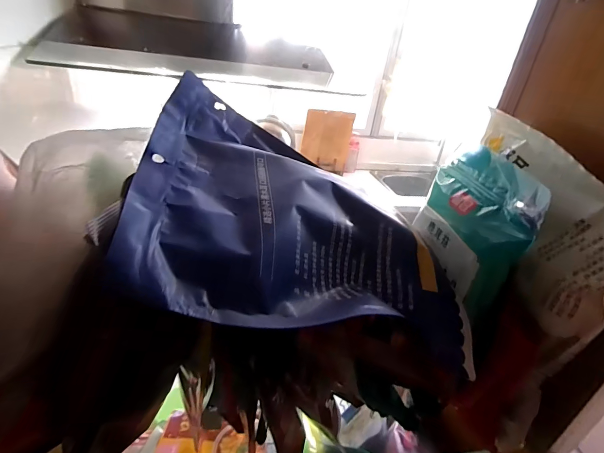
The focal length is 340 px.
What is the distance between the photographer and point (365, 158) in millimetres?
2248

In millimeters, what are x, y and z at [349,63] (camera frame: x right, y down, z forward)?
(285, -990, 2074)

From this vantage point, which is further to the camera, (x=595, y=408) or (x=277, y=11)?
(x=277, y=11)

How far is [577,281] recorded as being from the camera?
25.6 cm

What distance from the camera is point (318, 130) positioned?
1.927 meters

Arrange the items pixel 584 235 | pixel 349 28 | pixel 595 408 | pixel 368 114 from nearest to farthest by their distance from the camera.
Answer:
pixel 584 235 → pixel 595 408 → pixel 349 28 → pixel 368 114

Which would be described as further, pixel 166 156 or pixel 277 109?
pixel 277 109

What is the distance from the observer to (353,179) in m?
2.166

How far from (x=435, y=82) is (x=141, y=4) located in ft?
5.133

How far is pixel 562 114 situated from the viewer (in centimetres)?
35.0

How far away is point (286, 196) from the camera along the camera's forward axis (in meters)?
0.261

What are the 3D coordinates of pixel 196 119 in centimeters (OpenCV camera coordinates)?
(-9.2, -9.3, 29.7)

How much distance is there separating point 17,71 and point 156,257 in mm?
473

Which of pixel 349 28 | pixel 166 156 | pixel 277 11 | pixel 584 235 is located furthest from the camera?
pixel 349 28

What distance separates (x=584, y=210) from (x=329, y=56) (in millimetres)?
2003

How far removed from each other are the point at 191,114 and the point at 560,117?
0.366 metres

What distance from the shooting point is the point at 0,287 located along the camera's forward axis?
215 mm

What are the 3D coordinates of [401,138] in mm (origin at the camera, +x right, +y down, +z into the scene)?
(628, -555, 2159)

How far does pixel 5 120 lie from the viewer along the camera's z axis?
0.430 meters

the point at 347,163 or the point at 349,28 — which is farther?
the point at 347,163

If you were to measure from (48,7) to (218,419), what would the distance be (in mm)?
631

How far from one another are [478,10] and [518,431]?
6.649ft

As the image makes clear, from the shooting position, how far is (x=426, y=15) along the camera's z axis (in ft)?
6.062
